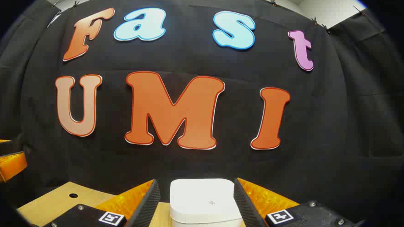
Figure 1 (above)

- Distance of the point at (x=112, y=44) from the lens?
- 17.0 inches.
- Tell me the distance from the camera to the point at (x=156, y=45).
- 18.2 inches.
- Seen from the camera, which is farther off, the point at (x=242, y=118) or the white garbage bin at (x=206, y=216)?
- The point at (x=242, y=118).
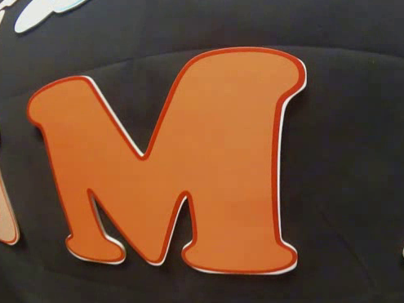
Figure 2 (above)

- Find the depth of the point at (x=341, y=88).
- 9.1 inches.
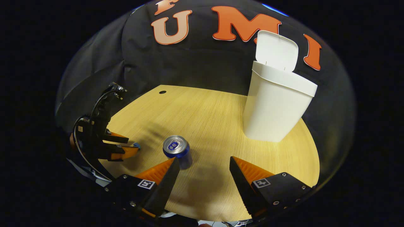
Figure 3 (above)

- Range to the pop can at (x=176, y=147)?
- 7.1 inches.
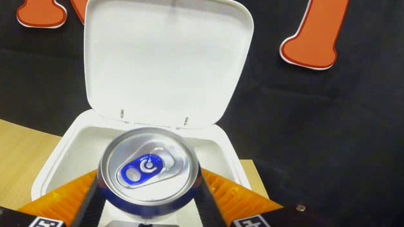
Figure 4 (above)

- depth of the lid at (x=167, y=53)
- 8.4 inches.
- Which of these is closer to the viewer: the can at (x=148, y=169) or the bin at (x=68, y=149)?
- The can.
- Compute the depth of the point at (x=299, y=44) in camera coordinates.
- 13.4 inches.
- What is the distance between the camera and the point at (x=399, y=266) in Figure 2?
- 9.5 inches.
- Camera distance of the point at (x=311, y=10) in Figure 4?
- 11.6 inches.
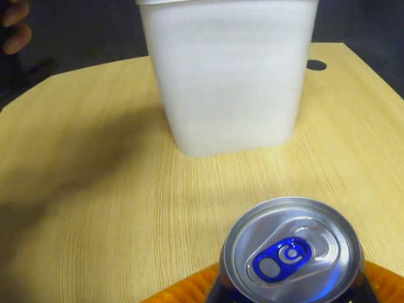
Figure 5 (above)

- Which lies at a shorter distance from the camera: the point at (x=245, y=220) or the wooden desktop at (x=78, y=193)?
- The point at (x=245, y=220).
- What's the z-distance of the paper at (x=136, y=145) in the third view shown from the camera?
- 10.8 inches.
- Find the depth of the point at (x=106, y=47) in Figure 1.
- 16.9 inches.
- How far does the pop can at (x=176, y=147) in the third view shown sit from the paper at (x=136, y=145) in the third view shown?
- 7.9 inches.
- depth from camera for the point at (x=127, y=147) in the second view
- 11.4 inches.
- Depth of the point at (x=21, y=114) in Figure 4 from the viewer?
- 15.8 inches.
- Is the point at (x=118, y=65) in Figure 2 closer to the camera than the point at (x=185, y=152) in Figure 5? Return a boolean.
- True
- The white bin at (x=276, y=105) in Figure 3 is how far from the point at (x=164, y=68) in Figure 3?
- 25.2 inches.
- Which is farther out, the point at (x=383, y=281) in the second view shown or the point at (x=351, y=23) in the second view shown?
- The point at (x=383, y=281) in the second view shown.
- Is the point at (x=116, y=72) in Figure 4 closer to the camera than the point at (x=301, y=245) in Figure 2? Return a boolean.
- True
